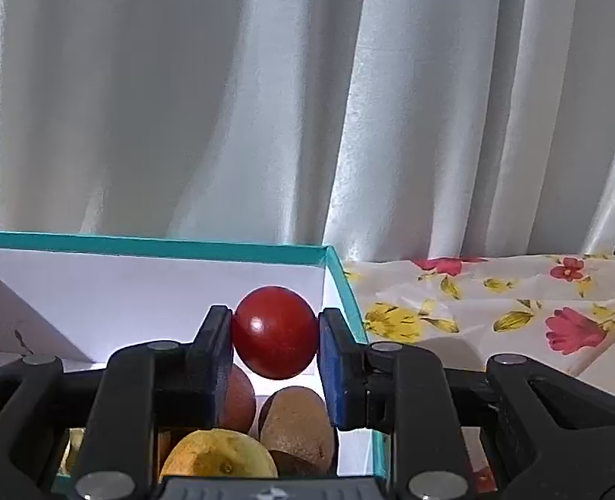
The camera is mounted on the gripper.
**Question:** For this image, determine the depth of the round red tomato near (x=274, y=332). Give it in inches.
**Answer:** 5.3 inches.

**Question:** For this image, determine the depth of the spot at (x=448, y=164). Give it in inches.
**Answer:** 22.0 inches.

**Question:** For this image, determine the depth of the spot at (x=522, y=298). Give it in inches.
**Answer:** 21.1 inches.

